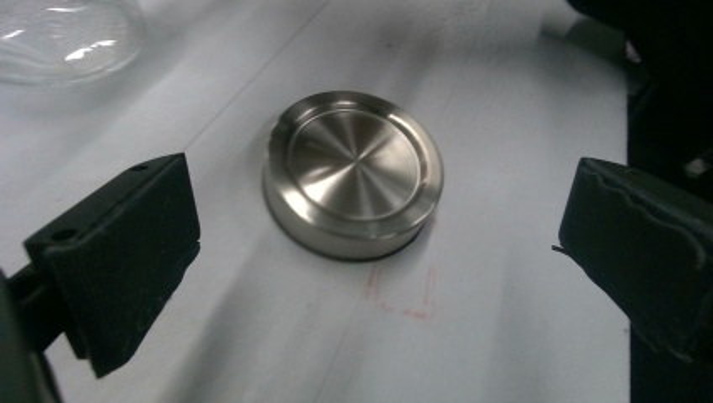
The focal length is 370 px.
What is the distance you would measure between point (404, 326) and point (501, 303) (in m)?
0.044

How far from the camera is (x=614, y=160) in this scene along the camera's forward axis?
0.210 m

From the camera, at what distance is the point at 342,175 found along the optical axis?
0.140 m

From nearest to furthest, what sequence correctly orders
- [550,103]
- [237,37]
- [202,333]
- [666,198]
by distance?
[666,198]
[202,333]
[237,37]
[550,103]

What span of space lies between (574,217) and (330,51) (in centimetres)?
16.2

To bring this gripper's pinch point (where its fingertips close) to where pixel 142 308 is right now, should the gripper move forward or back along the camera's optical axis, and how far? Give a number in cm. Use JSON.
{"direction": "back", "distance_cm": 4.2}

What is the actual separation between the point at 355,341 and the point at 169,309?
2.50 inches

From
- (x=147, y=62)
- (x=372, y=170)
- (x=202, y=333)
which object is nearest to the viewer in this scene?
(x=202, y=333)

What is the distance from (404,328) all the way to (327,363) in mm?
31

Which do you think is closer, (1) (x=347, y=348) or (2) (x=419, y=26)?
(1) (x=347, y=348)

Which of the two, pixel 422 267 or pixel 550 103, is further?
pixel 550 103

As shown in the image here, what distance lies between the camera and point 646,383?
0.464 feet

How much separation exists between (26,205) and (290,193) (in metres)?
0.092

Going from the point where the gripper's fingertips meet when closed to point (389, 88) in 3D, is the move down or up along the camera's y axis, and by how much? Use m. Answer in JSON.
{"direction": "up", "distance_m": 0.057}

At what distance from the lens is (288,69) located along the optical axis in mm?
188

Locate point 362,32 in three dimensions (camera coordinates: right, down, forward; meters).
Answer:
(0.003, -0.101, 0.216)

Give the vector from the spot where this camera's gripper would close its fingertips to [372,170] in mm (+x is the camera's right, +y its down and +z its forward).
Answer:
(1, -8, 37)

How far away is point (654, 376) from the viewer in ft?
0.464

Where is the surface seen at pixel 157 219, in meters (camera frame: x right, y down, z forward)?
(-0.038, 0.003, 0.069)

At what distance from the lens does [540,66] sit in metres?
0.241

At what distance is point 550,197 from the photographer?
0.184 metres

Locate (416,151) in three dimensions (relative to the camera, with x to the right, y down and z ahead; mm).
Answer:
(25, -21, 153)

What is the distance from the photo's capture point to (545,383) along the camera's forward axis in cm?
13.5

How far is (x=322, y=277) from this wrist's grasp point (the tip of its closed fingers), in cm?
4.7

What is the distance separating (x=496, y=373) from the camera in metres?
0.133

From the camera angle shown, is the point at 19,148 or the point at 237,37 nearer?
the point at 19,148

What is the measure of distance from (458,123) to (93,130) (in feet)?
0.554
